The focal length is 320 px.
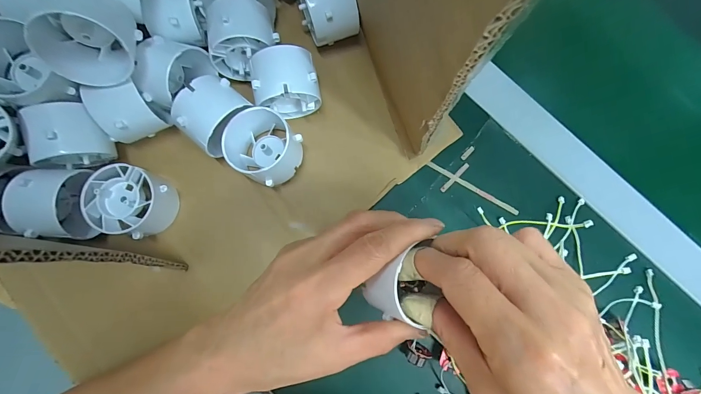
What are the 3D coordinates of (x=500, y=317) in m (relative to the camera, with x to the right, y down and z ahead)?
(0.058, 0.047, 0.124)

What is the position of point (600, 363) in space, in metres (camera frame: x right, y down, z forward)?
(0.099, 0.066, 0.126)

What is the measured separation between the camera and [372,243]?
6.19 inches

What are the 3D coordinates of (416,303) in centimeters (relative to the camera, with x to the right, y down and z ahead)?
(3.4, 5.4, 16.4)

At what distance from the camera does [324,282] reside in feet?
0.49

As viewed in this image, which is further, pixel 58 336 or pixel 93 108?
pixel 58 336

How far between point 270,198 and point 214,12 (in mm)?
138

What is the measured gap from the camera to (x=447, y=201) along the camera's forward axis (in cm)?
27.5

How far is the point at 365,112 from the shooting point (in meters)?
0.27

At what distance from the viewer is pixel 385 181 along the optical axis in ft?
0.87

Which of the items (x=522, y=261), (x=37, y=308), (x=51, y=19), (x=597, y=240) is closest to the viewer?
(x=522, y=261)

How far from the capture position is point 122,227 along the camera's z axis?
0.22 meters

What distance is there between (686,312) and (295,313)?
1.114 feet

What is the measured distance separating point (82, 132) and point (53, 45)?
0.05 m

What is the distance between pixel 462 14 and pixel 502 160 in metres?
0.45

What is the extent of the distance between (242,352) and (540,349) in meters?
0.14

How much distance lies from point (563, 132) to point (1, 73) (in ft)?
1.41

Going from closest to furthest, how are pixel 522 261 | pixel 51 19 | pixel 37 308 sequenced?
pixel 522 261, pixel 51 19, pixel 37 308

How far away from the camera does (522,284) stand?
0.435ft

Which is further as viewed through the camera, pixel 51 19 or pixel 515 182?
pixel 515 182

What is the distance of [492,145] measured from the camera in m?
0.28

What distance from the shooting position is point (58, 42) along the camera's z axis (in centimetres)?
19.7

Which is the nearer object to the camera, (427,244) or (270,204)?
(427,244)
